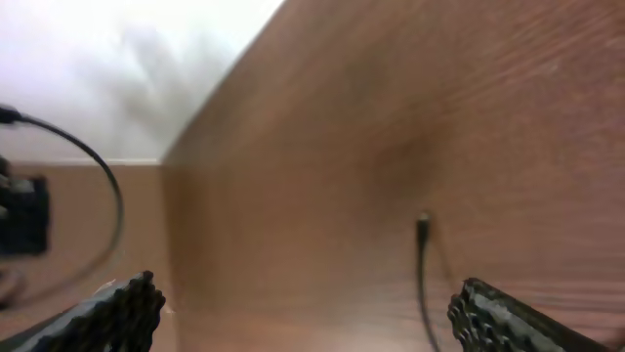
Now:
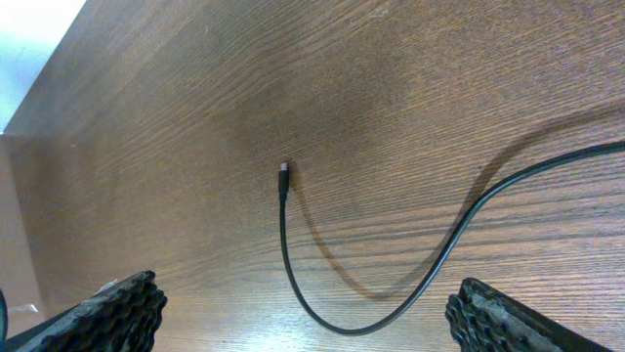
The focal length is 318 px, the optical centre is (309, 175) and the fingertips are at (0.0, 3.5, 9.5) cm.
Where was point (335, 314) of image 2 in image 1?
out of view
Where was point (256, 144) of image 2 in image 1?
[393, 191]
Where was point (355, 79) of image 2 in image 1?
[512, 137]
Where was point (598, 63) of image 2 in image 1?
out of view
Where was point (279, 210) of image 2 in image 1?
[416, 257]
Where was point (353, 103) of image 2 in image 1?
[509, 160]
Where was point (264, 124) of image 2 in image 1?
[403, 174]
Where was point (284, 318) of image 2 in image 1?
out of view
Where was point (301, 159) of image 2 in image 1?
[443, 210]
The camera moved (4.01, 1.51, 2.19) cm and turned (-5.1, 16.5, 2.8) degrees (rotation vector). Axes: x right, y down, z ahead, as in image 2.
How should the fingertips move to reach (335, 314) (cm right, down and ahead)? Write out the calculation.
In image 1: out of view, so can't triangulate
Depth ≈ 26.1 cm
Right of the camera = (x - centre x) * depth / focal length = (335 - 309) * 26.1 / 318 = 2.1 cm
Down from the camera = (y - centre y) * depth / focal length = (314 - 175) * 26.1 / 318 = 11.4 cm
From the fingertips = (right, down, depth) - fingertips = (2.1, 11.4, 26.1) - (0.0, 3.5, 9.5) = (2.1, 7.9, 16.6) cm
Is that point where the fingertips would close? no
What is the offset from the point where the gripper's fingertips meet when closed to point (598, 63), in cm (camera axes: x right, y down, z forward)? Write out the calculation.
In image 1: out of view, so can't triangulate
Depth ≈ 15.6 cm
Right of the camera ≈ 14.3 cm
Down from the camera ≈ -5.6 cm
From the fingertips = (right, down, depth) - fingertips = (14.3, -5.6, 15.6) - (0.0, 3.5, 9.5) = (14.3, -9.1, 6.1) cm
Is that point where the fingertips would close? no
